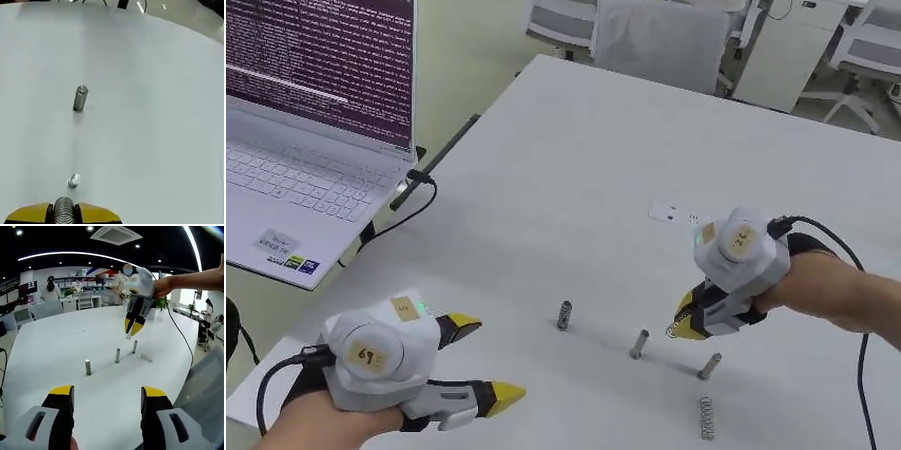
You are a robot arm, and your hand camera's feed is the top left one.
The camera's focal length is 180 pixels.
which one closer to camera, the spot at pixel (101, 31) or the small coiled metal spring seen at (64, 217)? The small coiled metal spring seen at (64, 217).
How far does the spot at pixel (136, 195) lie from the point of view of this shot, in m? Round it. ~0.24 m.
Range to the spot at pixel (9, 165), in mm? ~207 mm.
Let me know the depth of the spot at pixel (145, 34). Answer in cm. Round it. ~44 cm.
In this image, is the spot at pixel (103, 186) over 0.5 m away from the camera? No.
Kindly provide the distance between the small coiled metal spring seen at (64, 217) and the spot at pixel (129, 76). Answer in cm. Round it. ~29 cm.
